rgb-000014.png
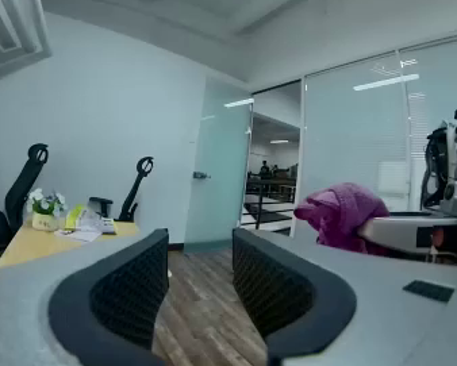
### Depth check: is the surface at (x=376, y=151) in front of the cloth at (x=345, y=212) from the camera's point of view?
Nope

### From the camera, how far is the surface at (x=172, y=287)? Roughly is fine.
1.9 m

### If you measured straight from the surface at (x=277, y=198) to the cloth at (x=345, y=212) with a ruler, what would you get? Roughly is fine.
4.3 m

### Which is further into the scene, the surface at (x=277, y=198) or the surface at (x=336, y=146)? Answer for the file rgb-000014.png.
The surface at (x=277, y=198)

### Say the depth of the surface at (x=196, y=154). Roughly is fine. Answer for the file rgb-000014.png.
2.6 m

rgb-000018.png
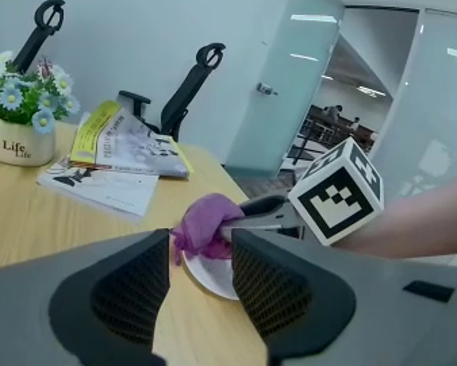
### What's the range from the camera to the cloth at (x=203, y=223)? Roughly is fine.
0.3 m

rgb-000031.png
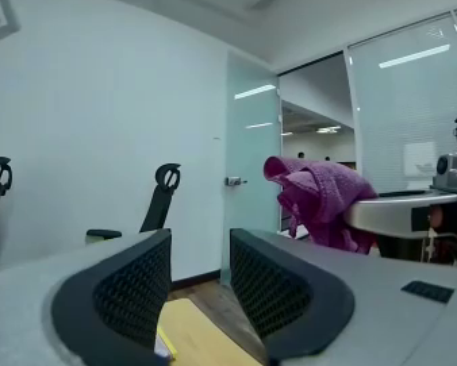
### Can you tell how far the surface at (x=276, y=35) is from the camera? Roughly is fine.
2.3 m

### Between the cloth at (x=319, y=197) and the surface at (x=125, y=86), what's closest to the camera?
The cloth at (x=319, y=197)

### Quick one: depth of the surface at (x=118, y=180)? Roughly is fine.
1.4 m

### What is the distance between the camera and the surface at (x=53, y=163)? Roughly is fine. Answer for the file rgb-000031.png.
1.1 m

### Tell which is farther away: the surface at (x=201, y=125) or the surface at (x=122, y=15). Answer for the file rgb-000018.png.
The surface at (x=201, y=125)

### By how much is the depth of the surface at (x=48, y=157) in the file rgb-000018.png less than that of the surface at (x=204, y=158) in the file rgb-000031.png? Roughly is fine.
1.5 m

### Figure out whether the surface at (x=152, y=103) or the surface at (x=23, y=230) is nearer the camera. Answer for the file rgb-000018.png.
The surface at (x=23, y=230)

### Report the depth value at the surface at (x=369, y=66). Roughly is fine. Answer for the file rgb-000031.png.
1.6 m

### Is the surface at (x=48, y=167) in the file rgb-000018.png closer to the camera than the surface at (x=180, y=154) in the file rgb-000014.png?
Yep

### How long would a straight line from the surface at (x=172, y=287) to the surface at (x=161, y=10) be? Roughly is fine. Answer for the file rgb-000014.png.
3.4 m

